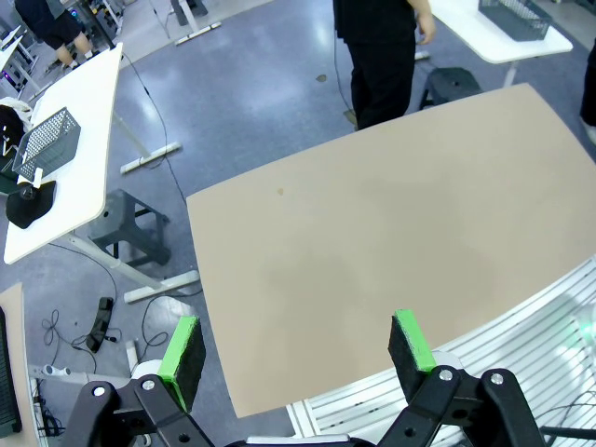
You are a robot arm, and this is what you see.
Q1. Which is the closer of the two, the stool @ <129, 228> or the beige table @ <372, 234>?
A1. It looks like the beige table is nearer.

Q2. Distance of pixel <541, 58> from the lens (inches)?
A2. Around 83 inches.

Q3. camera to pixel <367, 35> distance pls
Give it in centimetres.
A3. It's 108 centimetres away.

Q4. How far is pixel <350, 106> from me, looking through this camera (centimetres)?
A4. About 213 centimetres from the camera.

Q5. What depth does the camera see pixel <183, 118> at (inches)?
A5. Around 93 inches.

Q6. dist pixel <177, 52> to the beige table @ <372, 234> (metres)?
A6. I get 3.01 metres.

